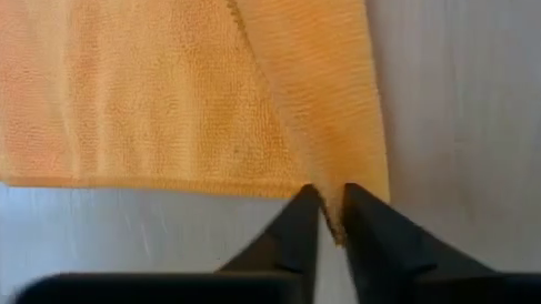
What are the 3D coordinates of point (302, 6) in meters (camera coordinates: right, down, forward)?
(0.012, -0.054, 0.130)

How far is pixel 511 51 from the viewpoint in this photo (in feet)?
0.343

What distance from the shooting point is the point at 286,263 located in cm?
6.2

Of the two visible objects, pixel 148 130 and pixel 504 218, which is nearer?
pixel 504 218

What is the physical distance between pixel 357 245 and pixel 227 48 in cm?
9.9

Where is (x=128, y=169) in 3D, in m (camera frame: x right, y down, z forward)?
(-0.069, 0.008, 0.181)

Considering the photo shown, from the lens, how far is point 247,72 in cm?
14.4

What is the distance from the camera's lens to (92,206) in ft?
0.656

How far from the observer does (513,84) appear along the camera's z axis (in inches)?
4.12

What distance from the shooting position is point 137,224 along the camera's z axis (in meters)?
0.184

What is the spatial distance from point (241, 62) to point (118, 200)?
10.1 cm

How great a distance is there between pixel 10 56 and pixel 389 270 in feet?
0.852

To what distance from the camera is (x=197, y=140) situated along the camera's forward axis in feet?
0.518

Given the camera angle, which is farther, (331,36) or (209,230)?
(209,230)

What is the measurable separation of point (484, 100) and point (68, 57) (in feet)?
0.669

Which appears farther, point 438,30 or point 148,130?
point 148,130

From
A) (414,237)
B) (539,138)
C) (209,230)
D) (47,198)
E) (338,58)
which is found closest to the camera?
(414,237)

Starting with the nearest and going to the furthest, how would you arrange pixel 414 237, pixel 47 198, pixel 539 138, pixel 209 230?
pixel 414 237, pixel 539 138, pixel 209 230, pixel 47 198

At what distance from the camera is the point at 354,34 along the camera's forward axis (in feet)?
0.403

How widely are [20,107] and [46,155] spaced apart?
0.127 feet

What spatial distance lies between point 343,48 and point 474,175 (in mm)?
61

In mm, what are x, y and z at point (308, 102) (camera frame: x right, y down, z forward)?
(14, -18, 128)

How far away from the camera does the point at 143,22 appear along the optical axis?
0.562 feet
